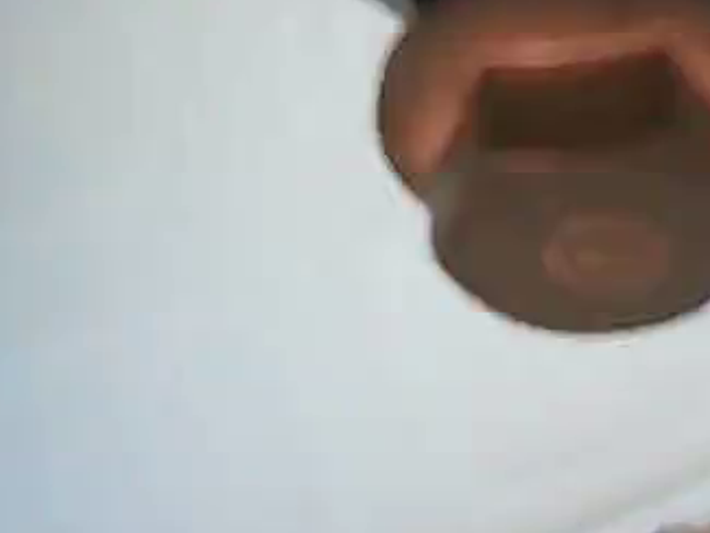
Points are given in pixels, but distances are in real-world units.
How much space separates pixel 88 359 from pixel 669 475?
178 mm

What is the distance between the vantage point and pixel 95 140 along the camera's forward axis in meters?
0.327

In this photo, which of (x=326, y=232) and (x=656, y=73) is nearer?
(x=656, y=73)

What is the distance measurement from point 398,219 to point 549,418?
7.6cm

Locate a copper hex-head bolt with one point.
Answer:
[597, 156]

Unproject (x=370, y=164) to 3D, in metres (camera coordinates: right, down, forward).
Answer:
(0.005, -0.033, 0.321)

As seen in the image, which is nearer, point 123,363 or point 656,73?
point 656,73

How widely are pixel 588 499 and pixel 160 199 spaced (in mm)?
161

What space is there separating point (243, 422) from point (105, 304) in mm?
58

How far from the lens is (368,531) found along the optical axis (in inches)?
11.62

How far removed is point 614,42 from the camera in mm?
72

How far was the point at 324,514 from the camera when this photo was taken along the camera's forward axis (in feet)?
0.974

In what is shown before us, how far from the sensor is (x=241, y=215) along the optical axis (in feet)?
1.046

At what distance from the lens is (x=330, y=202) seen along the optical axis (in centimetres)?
31.8

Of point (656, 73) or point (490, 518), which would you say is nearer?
point (656, 73)

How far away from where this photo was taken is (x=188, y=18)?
335mm

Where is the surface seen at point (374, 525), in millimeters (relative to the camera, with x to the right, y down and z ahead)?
(6, 76, 296)

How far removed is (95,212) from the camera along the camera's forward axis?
1.054 feet
